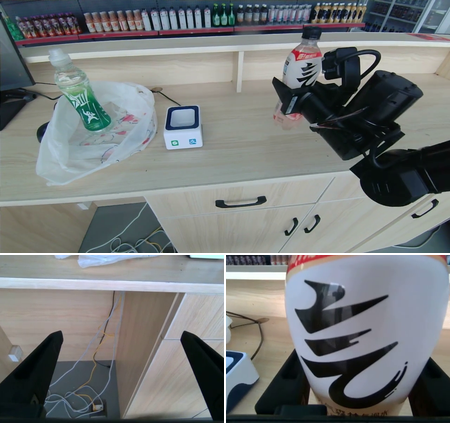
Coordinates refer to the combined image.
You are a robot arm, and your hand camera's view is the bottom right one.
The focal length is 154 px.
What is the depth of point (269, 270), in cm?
38.2
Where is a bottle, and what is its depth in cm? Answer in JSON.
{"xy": [366, 334], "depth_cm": 5.8}
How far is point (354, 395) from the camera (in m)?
0.071
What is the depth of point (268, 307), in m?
0.568
